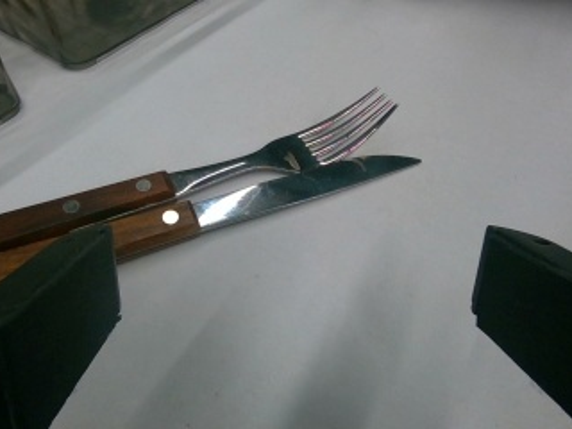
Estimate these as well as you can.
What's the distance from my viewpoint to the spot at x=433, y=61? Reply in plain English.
It's 24.2 centimeters away.
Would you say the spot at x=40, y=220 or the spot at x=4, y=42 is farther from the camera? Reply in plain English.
The spot at x=4, y=42 is farther.
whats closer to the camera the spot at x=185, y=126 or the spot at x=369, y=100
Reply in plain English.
The spot at x=185, y=126 is in front.
